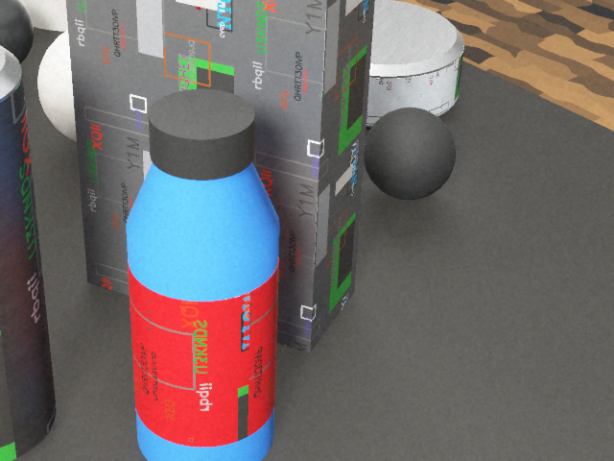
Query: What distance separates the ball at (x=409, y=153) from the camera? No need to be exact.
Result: 52 cm.
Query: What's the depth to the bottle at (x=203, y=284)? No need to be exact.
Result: 35 cm.
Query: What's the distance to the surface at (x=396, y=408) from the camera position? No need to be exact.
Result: 43 cm.
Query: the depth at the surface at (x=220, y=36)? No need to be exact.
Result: 40 cm.
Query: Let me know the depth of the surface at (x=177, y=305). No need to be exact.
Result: 36 cm.
